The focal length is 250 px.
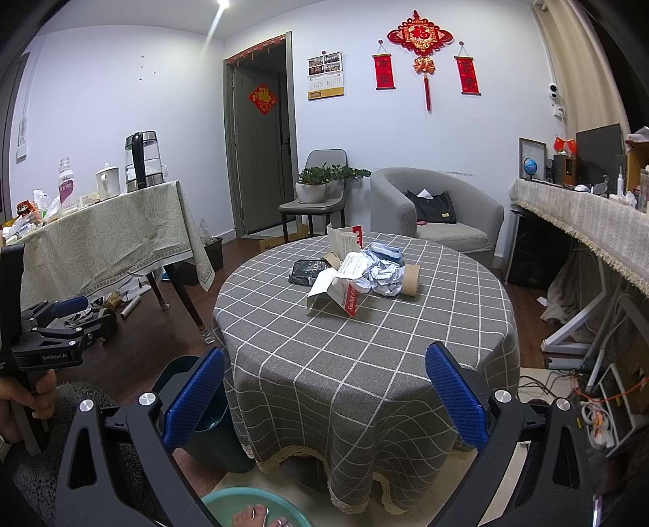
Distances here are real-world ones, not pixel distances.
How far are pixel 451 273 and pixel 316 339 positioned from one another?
284 millimetres

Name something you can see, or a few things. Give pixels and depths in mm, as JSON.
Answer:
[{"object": "table", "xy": [364, 345], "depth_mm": 262}]

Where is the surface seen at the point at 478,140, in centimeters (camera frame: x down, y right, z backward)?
(-93.6, 108.9, -131.9)

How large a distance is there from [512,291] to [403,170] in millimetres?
1093

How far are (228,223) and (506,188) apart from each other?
2.658 meters

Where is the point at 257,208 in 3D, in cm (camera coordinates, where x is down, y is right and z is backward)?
(-75.3, -78.3, -279.3)

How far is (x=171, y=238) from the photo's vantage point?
0.752 m

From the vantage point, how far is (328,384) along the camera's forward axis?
215 millimetres

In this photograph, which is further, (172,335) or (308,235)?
(308,235)

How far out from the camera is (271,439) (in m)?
0.302

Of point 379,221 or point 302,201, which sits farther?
point 302,201

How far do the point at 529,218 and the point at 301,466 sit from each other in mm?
1715

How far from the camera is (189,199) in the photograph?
206.0 cm

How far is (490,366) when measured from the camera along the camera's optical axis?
24.6 centimetres

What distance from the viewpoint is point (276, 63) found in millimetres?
2083

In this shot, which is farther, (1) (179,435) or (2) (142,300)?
(2) (142,300)

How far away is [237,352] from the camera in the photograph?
264 mm

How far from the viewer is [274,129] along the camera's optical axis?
261.3 centimetres
